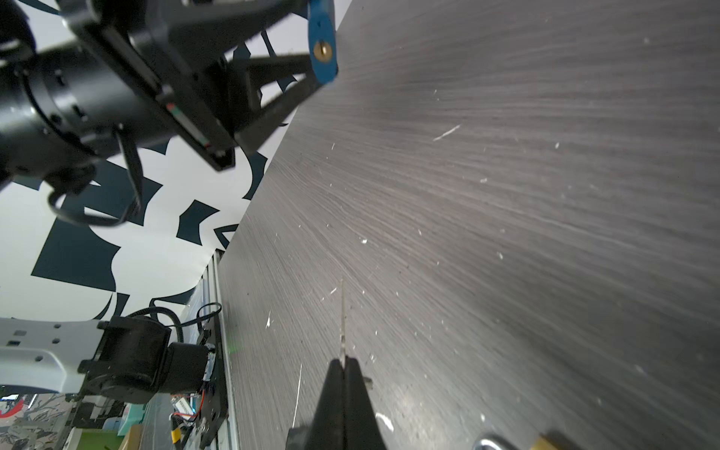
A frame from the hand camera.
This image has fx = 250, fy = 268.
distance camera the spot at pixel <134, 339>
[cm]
32.1 centimeters
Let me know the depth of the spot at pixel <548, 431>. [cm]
11.4 centimeters
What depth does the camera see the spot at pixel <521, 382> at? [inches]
5.0 inches
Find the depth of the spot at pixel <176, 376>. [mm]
352 millimeters
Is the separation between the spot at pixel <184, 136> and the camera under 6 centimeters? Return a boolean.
False
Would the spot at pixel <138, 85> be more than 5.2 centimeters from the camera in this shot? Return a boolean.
True
